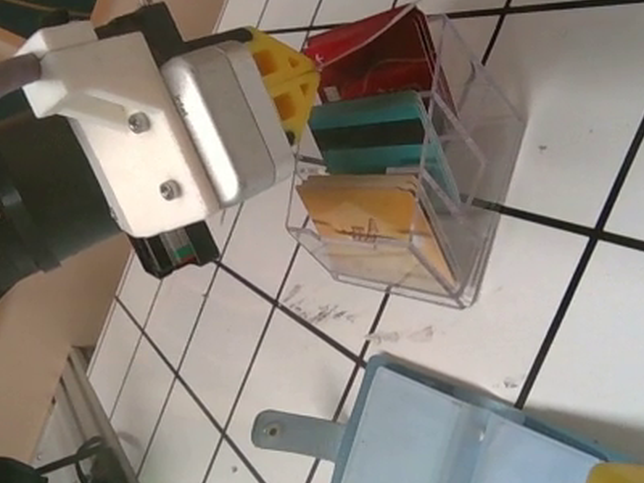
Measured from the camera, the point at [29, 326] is 721 mm away.
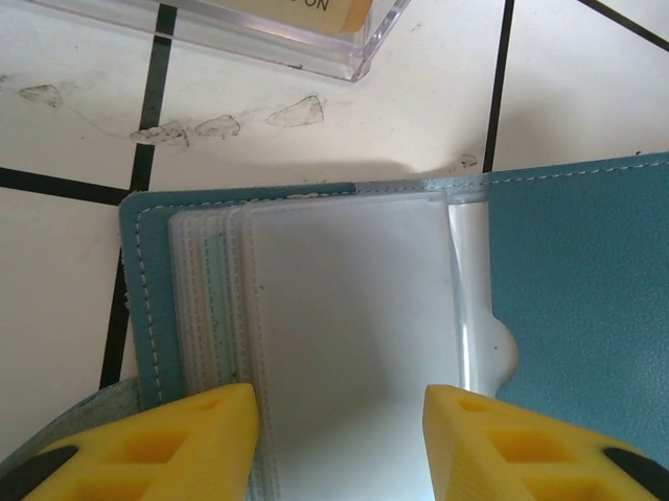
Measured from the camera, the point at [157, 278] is 91 mm away.
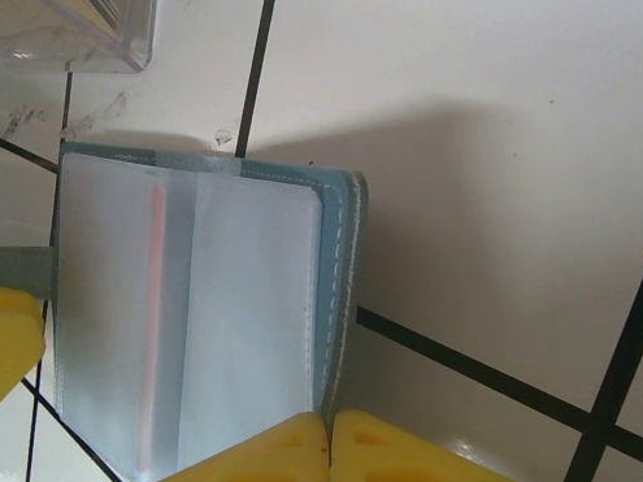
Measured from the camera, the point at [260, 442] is 78 mm away.
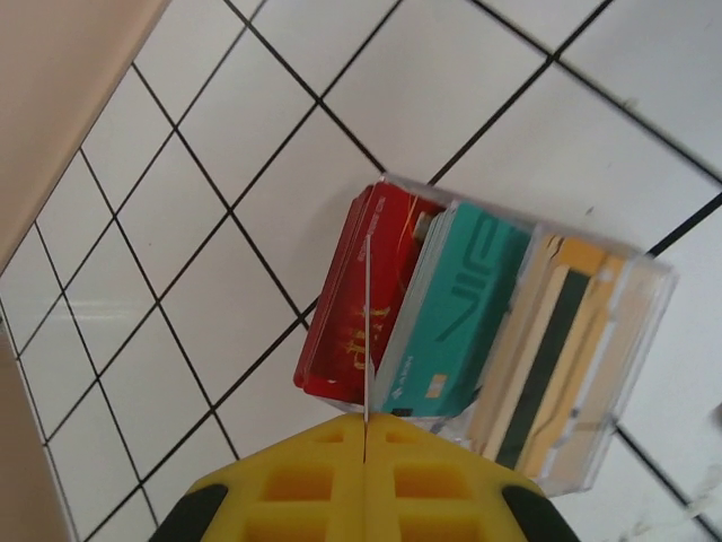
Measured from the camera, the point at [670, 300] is 187 mm away.
